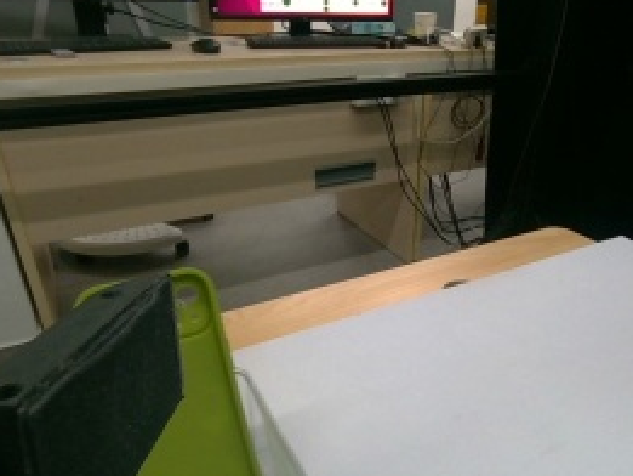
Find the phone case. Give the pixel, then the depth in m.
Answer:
(197,452), 0.308 m

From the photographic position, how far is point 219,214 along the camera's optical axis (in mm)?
2380

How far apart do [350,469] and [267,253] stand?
5.601 ft

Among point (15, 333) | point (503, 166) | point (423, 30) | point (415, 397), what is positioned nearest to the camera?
point (415, 397)

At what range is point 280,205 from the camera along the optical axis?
96.78 inches

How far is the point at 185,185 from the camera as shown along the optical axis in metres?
1.515

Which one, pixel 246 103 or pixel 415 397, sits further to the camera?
pixel 246 103

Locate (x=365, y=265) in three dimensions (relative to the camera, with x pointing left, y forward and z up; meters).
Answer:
(-0.184, 1.936, -0.104)

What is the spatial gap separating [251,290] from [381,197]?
0.607 meters

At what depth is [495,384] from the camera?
41.3 cm

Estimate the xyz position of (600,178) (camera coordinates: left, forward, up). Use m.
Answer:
(-0.889, 1.566, 0.187)

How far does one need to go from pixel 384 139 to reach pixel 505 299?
1.228 metres

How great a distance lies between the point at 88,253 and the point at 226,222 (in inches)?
22.59

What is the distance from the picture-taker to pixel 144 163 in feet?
4.727

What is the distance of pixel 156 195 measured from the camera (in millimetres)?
1494

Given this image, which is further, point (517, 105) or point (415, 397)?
point (517, 105)

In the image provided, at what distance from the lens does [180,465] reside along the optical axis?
0.998 ft

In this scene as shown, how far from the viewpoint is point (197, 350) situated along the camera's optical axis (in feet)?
1.043
